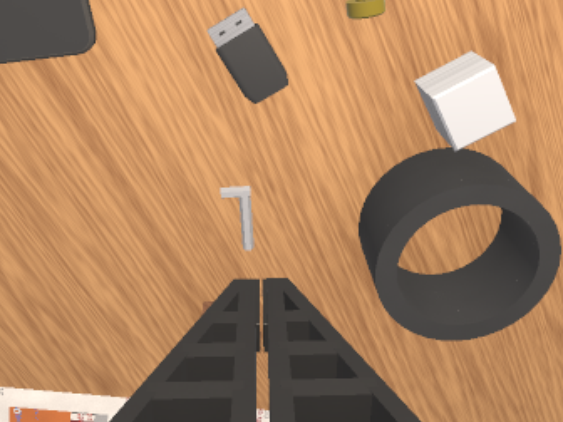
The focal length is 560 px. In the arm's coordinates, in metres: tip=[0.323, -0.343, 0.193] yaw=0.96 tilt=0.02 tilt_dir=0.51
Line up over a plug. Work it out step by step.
Plug: pixel (248, 56)
Where the gripper would land: (252, 80)
Gap right in the picture ≈ -0.002 m
Gap up in the picture ≈ 0.013 m
Picture right, in the arm's axes = (cos(yaw), sin(yaw)) = (cos(0.96), sin(0.96)) = (0.574, 0.819)
Picture up, in the arm's axes = (-sin(yaw), cos(yaw)) = (-0.819, 0.574)
Move = gap right * picture right + gap up * picture up = -0.002 * (0.574, 0.819) + 0.013 * (-0.819, 0.574) = (-0.012, 0.006) m
Target = tip + move = (0.323, -0.343) + (-0.012, 0.006) = (0.311, -0.337) m
Distance to move = sqrt((-0.012)^2 + 0.006^2) = 0.013 m
Lined up to begin with (within 0.02 m)? 0.013 < 0.02, so yes
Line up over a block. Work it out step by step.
Block: pixel (466, 99)
Where the gripper would land: (252, 80)
Gap right in the picture ≈ 0.105 m
Gap up in the picture ≈ -0.005 m
Picture right, in the arm's axes = (cos(yaw), sin(yaw)) = (cos(0.96), sin(0.96)) = (0.574, 0.819)
Picture up, in the arm's axes = (-sin(yaw), cos(yaw)) = (-0.819, 0.574)
Move = gap right * picture right + gap up * picture up = 0.105 * (0.574, 0.819) + (-0.005) * (-0.819, 0.574) = (0.064, 0.083) m
Target = tip + move = (0.323, -0.343) + (0.064, 0.083) = (0.387, -0.260) m
Distance to move = sqrt(0.064^2 + 0.083^2) = 0.105 m
Lined up to begin with (within 0.02 m)? 0.105 >= 0.02, so no
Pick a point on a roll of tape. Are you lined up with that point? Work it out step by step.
Roll of tape: pixel (476, 283)
Where the gripper would land: (252, 80)
Gap right in the picture ≈ 0.132 m
Gap up in the picture ≈ -0.125 m
Picture right, in the arm's axes = (cos(yaw), sin(yaw)) = (cos(0.96), sin(0.96)) = (0.574, 0.819)
Picture up, in the arm's axes = (-sin(yaw), cos(yaw)) = (-0.819, 0.574)
Move = gap right * picture right + gap up * picture up = 0.132 * (0.574, 0.819) + (-0.125) * (-0.819, 0.574) = (0.178, 0.036) m
Target = tip + move = (0.323, -0.343) + (0.178, 0.036) = (0.501, -0.307) m
Distance to move = sqrt(0.178^2 + 0.036^2) = 0.182 m
Lined up (within 0.02 m)? 0.182 >= 0.02, so no
